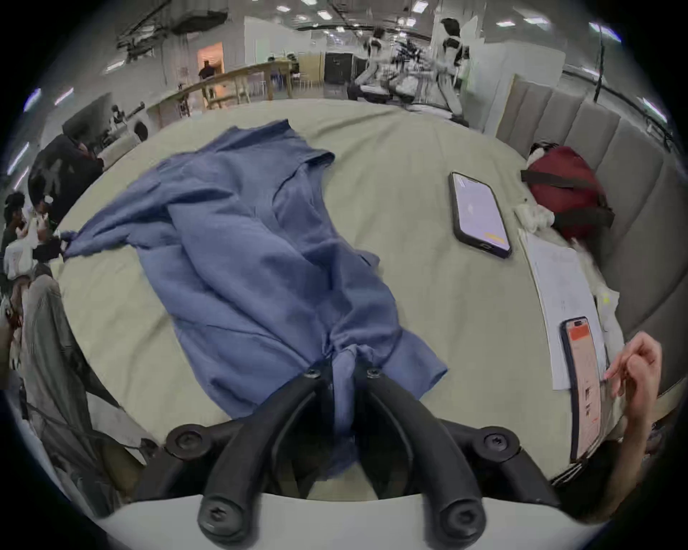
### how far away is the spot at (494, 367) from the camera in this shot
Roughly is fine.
117 millimetres

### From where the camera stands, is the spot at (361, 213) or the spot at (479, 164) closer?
the spot at (361, 213)

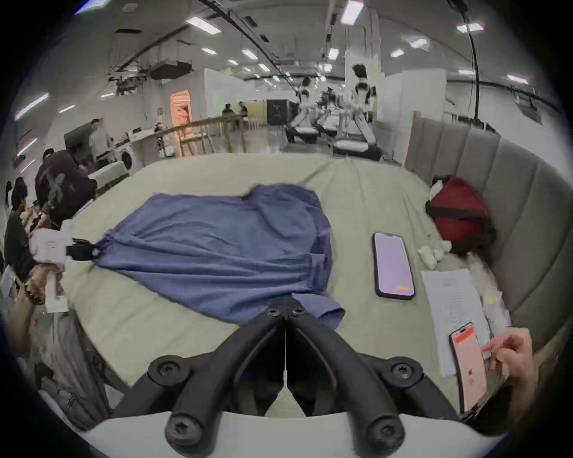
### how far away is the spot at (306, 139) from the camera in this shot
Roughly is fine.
3305 millimetres

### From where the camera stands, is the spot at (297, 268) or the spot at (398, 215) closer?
the spot at (297, 268)

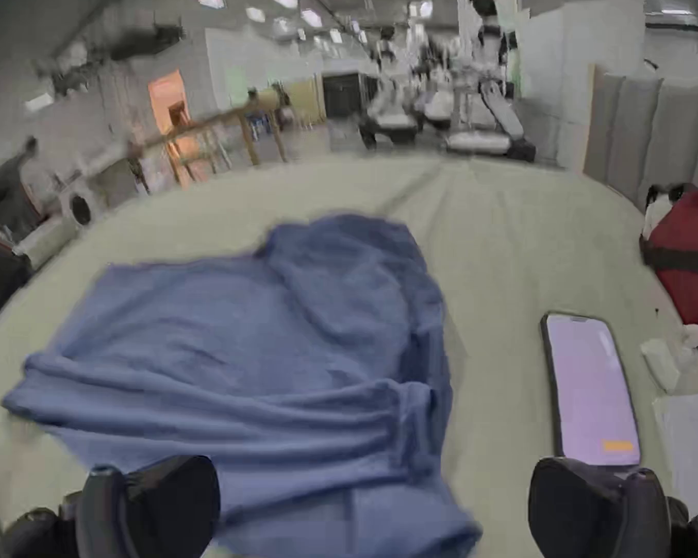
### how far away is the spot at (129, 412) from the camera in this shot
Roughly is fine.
212 millimetres

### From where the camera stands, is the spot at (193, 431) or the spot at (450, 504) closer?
the spot at (450, 504)

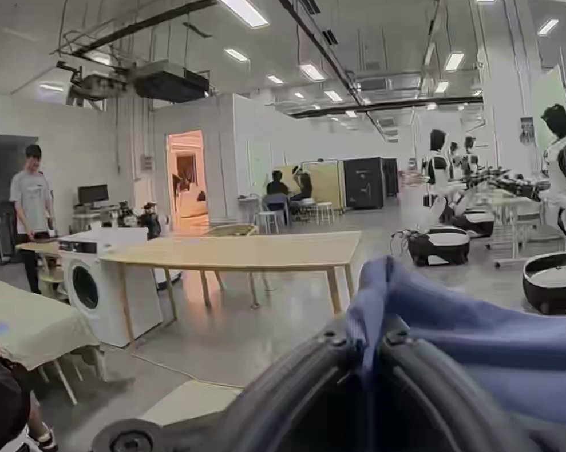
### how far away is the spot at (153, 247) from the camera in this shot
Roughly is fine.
2412 millimetres

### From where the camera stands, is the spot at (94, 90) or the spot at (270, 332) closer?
the spot at (270, 332)

